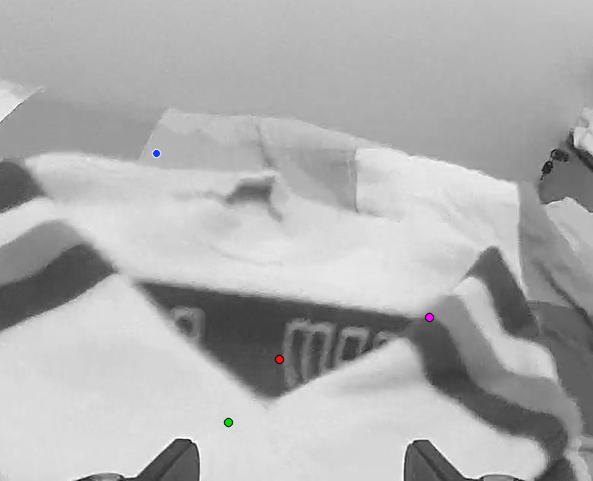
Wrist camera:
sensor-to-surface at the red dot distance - 39.3cm
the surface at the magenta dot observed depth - 41.8cm
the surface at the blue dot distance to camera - 62.7cm
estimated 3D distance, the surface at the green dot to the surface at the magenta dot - 18.8cm
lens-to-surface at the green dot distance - 29.7cm
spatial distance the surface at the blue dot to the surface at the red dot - 33.2cm
